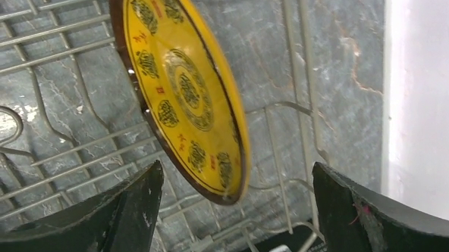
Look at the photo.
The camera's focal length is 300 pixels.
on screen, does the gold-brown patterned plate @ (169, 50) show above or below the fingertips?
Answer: Above
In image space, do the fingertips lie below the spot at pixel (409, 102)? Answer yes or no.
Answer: Yes
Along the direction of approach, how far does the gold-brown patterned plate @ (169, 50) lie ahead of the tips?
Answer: Around 0.07 m
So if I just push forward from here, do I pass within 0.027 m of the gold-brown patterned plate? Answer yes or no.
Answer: No
